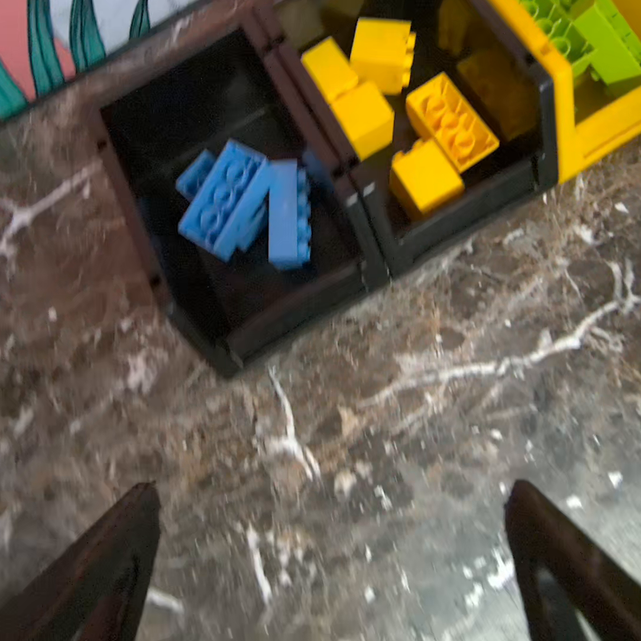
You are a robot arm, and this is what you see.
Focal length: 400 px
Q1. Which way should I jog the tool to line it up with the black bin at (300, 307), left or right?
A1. Left

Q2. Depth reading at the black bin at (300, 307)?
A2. Approx. 0.241 m

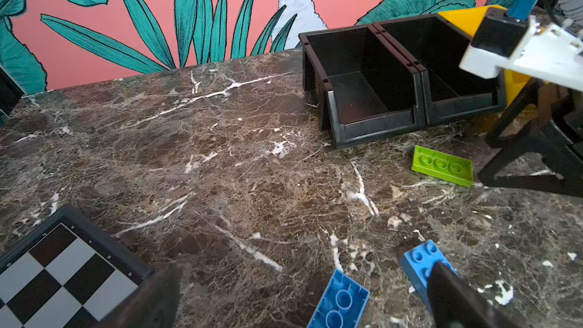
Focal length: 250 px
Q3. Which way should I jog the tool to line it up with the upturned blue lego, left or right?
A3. Right

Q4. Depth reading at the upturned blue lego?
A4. Approx. 0.197 m

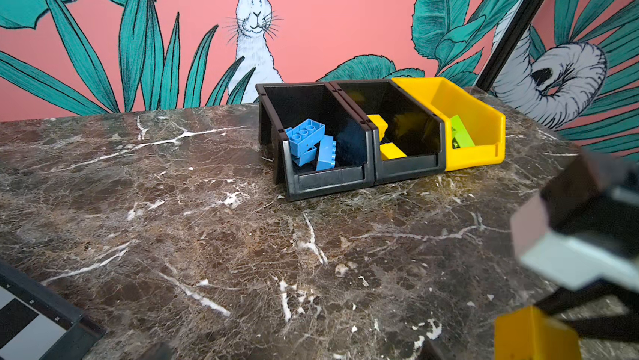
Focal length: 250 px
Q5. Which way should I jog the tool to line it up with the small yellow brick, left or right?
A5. Right

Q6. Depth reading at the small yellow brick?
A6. Approx. 0.160 m

